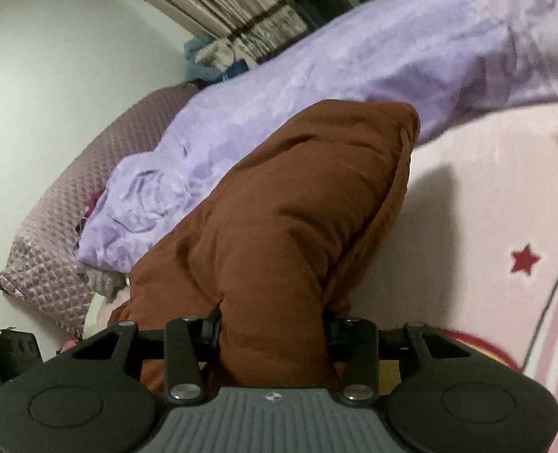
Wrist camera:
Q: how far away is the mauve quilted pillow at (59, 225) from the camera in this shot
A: 110.5 cm
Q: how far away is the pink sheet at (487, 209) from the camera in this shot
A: 21.5 cm
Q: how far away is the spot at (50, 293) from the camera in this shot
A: 98.4 cm
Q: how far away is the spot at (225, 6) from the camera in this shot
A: 176.8 cm
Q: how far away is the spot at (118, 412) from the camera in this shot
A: 4.3 cm
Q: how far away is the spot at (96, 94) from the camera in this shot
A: 165.8 cm
